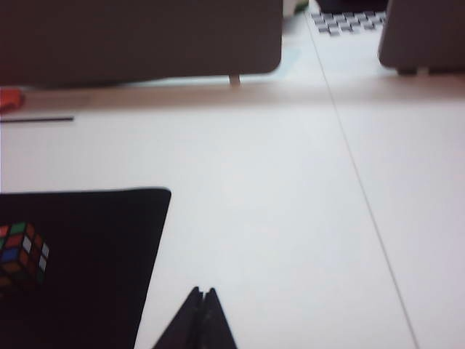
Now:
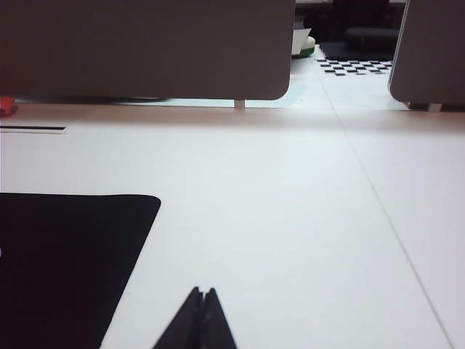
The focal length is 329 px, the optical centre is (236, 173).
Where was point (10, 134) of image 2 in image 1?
[25, 129]
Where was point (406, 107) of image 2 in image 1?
[395, 73]
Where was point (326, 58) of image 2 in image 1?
[321, 11]
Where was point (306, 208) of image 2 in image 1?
[297, 191]
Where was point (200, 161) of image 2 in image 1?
[202, 148]
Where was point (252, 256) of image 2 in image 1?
[252, 239]
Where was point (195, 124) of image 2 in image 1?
[194, 106]
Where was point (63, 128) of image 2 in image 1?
[71, 118]
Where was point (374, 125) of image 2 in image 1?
[363, 96]
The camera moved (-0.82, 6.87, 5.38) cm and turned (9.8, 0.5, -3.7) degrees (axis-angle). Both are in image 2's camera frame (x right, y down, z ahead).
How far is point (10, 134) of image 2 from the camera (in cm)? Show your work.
Match in image 1: (25, 129)
Lens distortion: small
With the camera's turn undone = (25, 129) rotated by (-9.8, -0.5, 3.7) degrees = (25, 172)
Parallax in y = 172 − 134 = 38 px
Pixels from centre = 172 − 173 = -1 px
Depth = (focal length × move down − pixels from centre × move ahead) ÷ parallax = (329 × 6.87 − (-1) × 5.38) ÷ 38 = (2260.23 − (-5.38)) ÷ 38 = 2265.61 ÷ 38 = 59.6 cm
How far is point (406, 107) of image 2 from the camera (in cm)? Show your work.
Match in image 1: (395, 73)
Lens distortion: small
With the camera's turn undone = (395, 73) rotated by (-9.8, -0.5, 3.7) degrees = (390, 142)
Parallax in y = 142 − 107 = 35 px
Pixels from centre = 142 − 173 = -31 px
Depth = (focal length × move down − pixels from centre × move ahead) ÷ parallax = (329 × 6.87 − (-31) × 5.38) ÷ 35 = (2260.23 − (-166.78)) ÷ 35 = 2427.01 ÷ 35 = 69.3 cm
